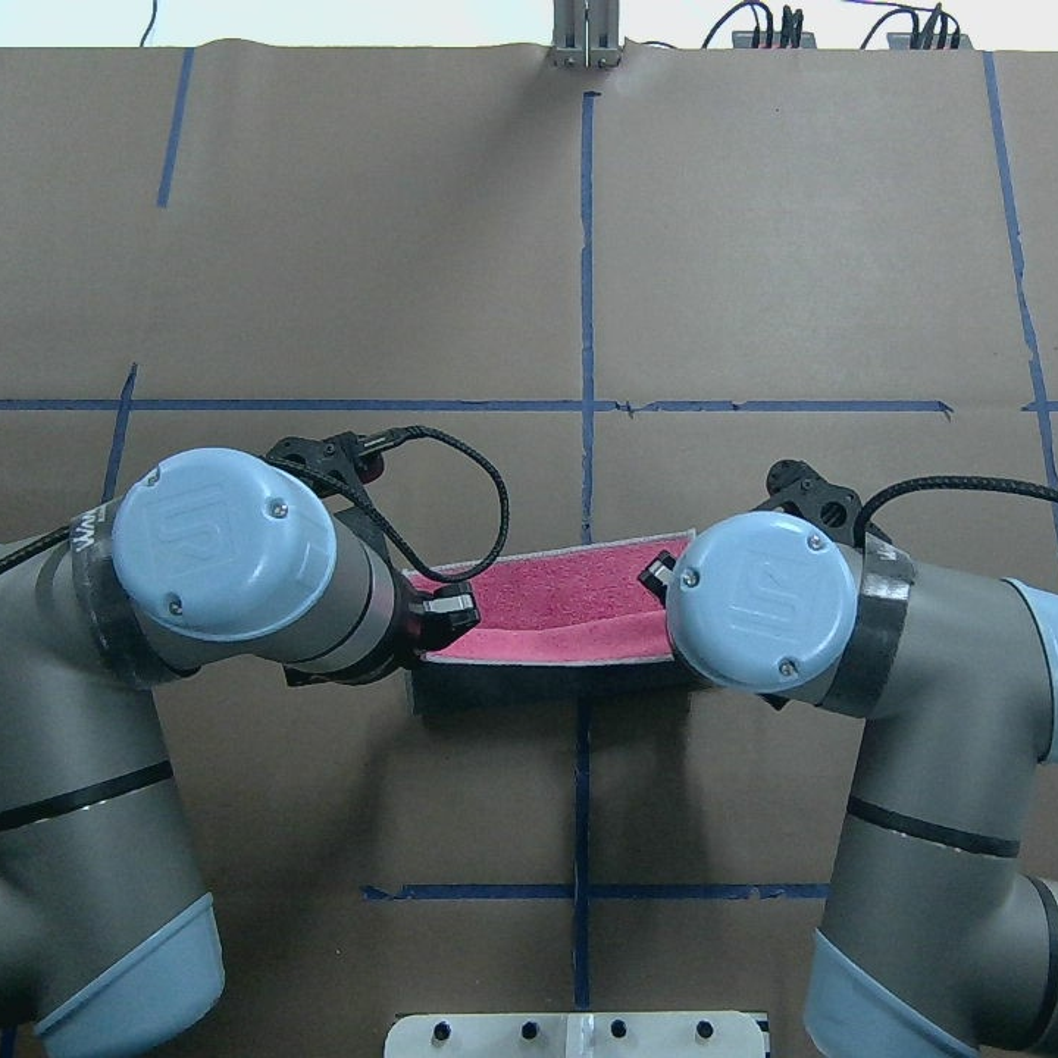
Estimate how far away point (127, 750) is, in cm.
43.5
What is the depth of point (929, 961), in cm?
41.9
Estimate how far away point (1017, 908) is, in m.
0.433
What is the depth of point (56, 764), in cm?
41.7
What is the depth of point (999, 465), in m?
0.886
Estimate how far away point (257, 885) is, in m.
0.758
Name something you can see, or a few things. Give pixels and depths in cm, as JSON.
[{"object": "pink towel with white edge", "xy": [589, 603], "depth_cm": 82.7}, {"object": "aluminium frame post", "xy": [585, 33], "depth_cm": 99.0}]
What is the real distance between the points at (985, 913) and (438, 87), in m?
0.909
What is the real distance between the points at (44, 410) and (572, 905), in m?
0.615
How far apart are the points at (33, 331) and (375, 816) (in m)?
0.543
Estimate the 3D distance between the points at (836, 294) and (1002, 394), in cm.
17.2
